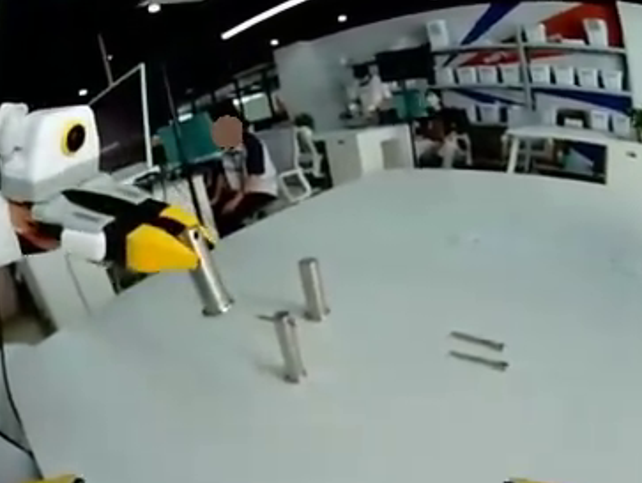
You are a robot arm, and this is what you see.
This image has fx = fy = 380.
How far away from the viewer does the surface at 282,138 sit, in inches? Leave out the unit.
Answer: 114.9
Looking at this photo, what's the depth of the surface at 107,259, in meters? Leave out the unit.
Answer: 0.226
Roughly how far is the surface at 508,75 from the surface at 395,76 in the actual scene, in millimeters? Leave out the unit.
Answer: 1962
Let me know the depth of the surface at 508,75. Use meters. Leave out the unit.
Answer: 4.427
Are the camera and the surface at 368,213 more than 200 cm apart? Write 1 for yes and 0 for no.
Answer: 0
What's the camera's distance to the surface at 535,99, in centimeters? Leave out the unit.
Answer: 429.3
